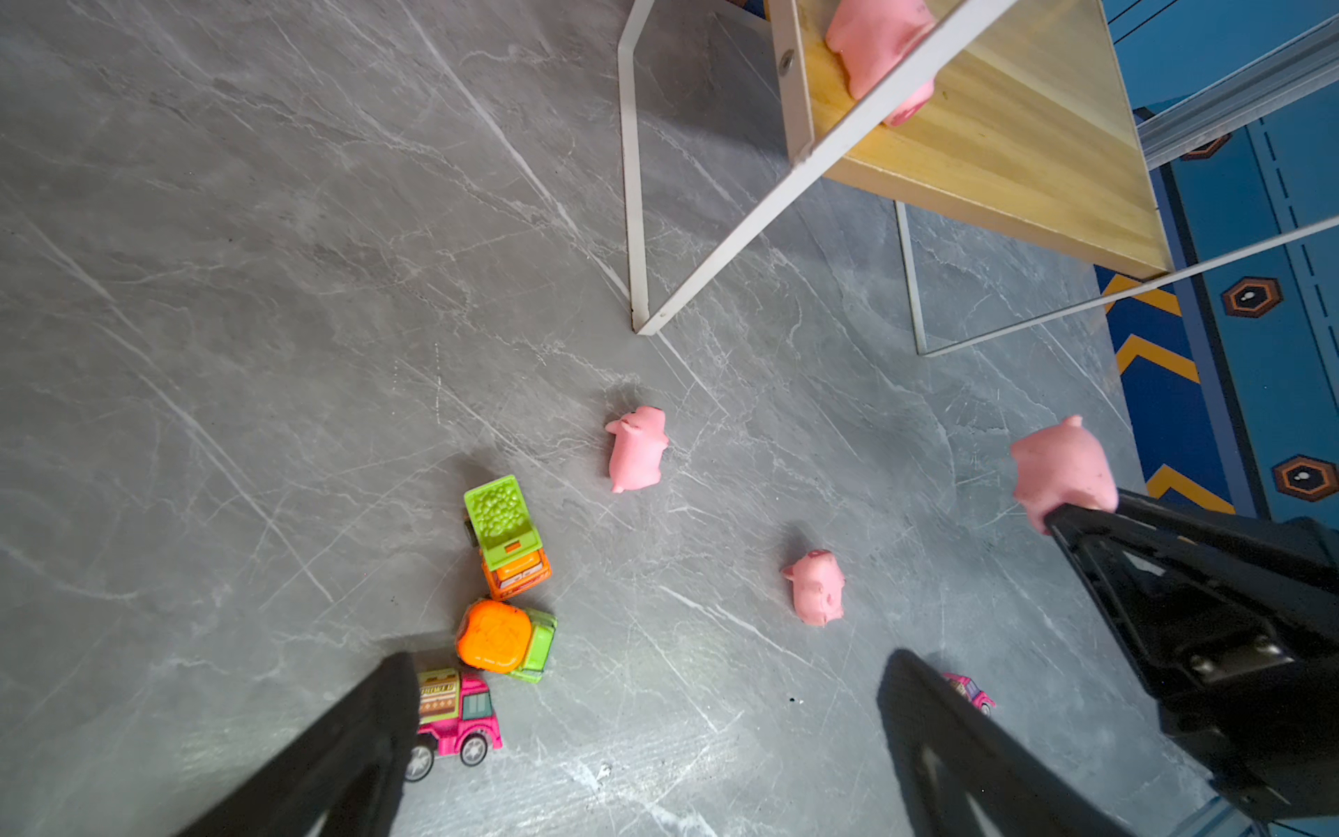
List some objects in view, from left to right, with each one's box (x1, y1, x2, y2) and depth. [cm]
pink toy truck: [405, 668, 503, 782], 20.2 cm
green orange toy truck: [457, 599, 557, 684], 20.4 cm
green orange toy truck: [464, 476, 552, 601], 21.9 cm
wooden shelf: [769, 0, 1172, 278], 23.4 cm

